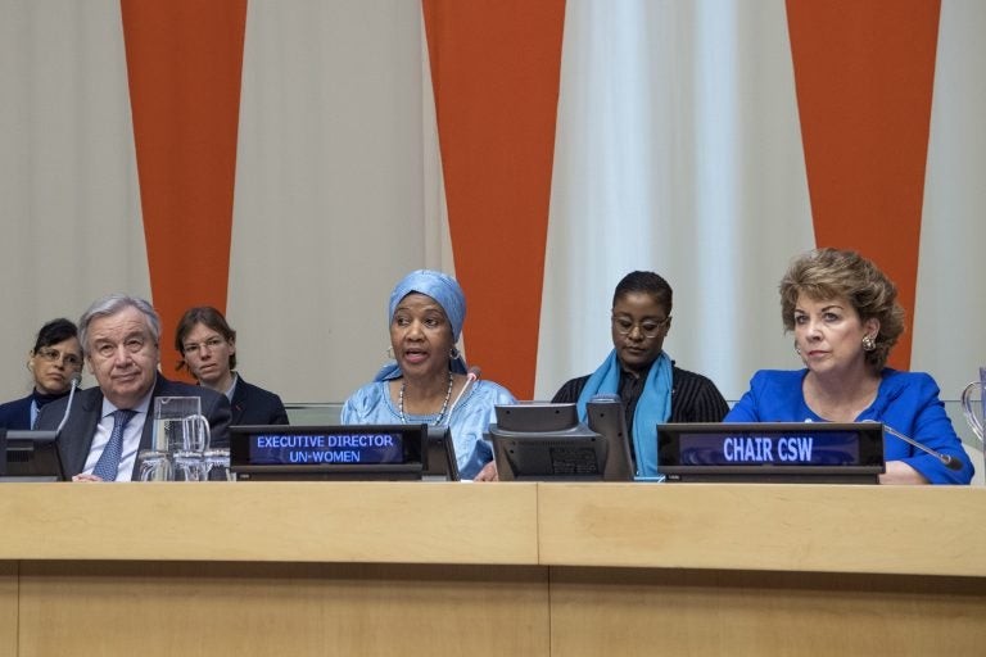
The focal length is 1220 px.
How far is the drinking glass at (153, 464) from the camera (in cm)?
223.0
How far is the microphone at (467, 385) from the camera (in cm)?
284.2
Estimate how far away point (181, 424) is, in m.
2.25
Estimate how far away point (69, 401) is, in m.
2.71
